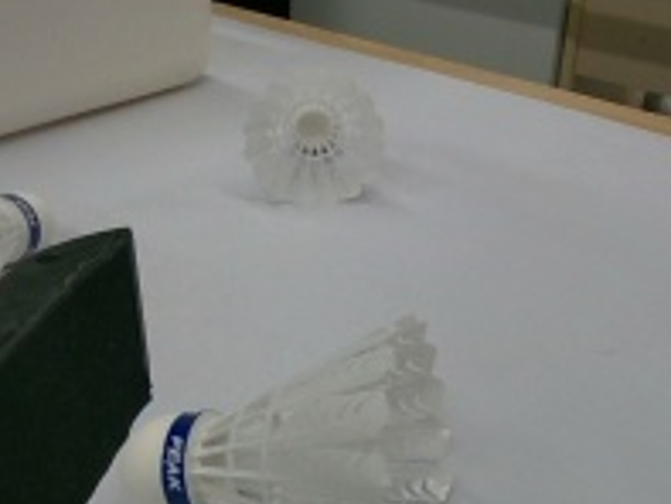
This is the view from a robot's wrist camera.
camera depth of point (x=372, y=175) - 370 mm.
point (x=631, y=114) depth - 511 mm.
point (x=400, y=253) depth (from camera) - 306 mm.
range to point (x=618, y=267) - 295 mm.
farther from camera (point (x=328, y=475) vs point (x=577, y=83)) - Point (x=577, y=83).
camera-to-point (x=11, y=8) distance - 371 mm.
